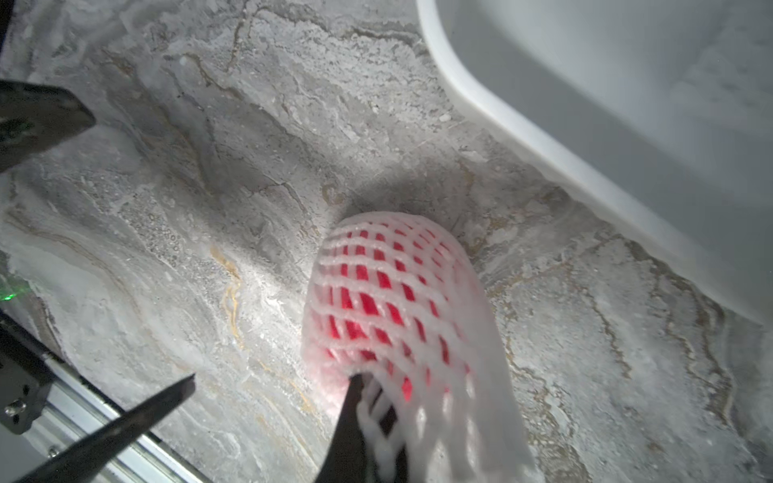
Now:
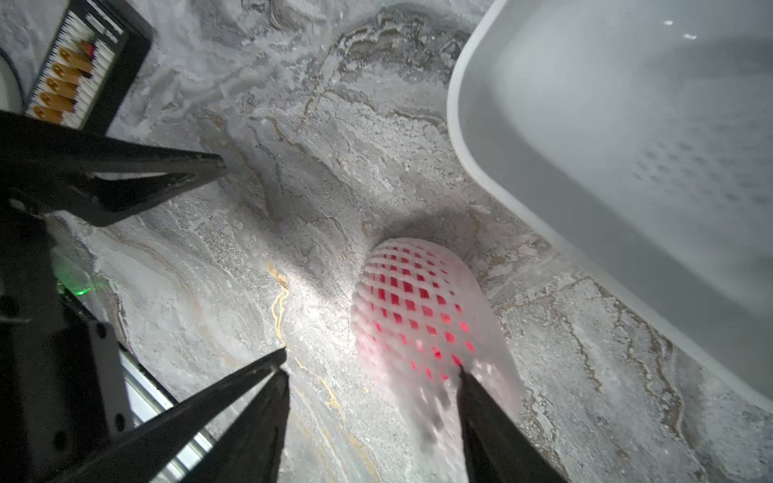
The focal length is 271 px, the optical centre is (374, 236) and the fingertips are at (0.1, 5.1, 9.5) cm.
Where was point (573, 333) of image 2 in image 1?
[597, 309]
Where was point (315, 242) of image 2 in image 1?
[266, 217]
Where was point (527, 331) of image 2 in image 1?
[537, 310]
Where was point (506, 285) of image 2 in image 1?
[510, 254]
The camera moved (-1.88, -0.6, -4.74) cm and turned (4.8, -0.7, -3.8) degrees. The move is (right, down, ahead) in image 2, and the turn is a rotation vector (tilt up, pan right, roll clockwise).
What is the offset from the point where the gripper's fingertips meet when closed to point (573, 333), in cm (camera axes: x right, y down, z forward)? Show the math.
Same point in image 1: (597, 309)
Lens distortion: small
With the camera's turn undone = (597, 309) rotated by (-4.8, 0.7, 3.8) degrees = (603, 350)
Parallax in x = 603 − 573 = 30 px
Pixels from centre = 603 − 374 = 229 px
Depth = (focal length × move right − pixels from centre × move ahead) ÷ parallax = (271 × (-1.88) − 229 × (-4.74)) ÷ 30 = (-509.48 − (-1085.46)) ÷ 30 = 575.98 ÷ 30 = 19.2 cm
Right of the camera ≈ 14.2 cm
Down from the camera ≈ 6.4 cm
From the fingertips = (right, down, depth) − fingertips = (14.2, 6.4, 19.2) − (0.1, 5.1, 9.5) = (14.1, 1.3, 9.7) cm
Is that point where the fingertips would close? no
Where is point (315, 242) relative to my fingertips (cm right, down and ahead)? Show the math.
Same point in image 1: (266, 217)
Lens distortion: small
With the camera's turn undone = (266, 217) rotated by (-4.8, 0.7, 3.8) degrees = (271, 233)
Parallax in x = 271 − 315 = -44 px
Pixels from centre = 271 − 374 = -103 px
Depth = (focal length × move right − pixels from centre × move ahead) ÷ parallax = (271 × (-1.88) − (-103) × (-4.74)) ÷ (-44) = (-509.48 − 488.22) ÷ (-44) = -997.7 ÷ (-44) = 22.7 cm
Right of the camera = (x − centre x) × depth ÷ focal length = (315 − 374) × 22.7 ÷ 271 = -4.9 cm
Down from the camera = (y − centre y) × depth ÷ focal length = (242 − 236) × 22.7 ÷ 271 = 0.5 cm
From the fingertips = (right, down, depth) − fingertips = (-4.9, 0.5, 22.7) − (0.1, 5.1, 9.5) = (-5.0, -4.6, 13.2) cm
Is that point where the fingertips would close? no
